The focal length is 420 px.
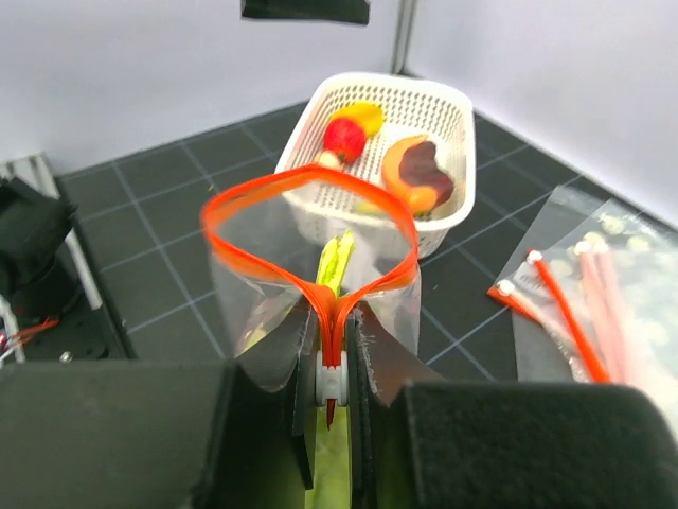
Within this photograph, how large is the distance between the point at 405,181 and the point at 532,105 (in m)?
0.372

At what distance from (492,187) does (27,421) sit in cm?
67.0

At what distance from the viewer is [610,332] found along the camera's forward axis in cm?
45.7

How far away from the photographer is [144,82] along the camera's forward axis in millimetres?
641

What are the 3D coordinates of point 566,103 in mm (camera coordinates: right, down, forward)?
(370, -247, 674)

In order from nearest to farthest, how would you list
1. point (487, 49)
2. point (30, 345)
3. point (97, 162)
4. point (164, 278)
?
point (30, 345), point (164, 278), point (97, 162), point (487, 49)

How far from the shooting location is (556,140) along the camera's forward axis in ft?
2.330

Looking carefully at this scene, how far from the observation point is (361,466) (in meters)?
0.067

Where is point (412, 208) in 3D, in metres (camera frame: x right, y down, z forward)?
(0.082, -0.052, 0.472)

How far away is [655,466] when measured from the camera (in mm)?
30

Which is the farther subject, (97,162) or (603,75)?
(97,162)

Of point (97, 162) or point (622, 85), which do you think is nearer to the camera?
point (622, 85)

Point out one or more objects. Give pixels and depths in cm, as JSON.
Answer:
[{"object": "stalk", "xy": [338, 266], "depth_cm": 15.3}, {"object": "white slider", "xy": [334, 379], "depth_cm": 11.0}]

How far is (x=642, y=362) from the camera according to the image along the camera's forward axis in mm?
433

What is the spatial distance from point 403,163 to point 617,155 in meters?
0.351

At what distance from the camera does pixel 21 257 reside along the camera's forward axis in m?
0.352

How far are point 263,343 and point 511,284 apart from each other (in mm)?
458

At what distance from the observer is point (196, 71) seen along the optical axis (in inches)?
26.68
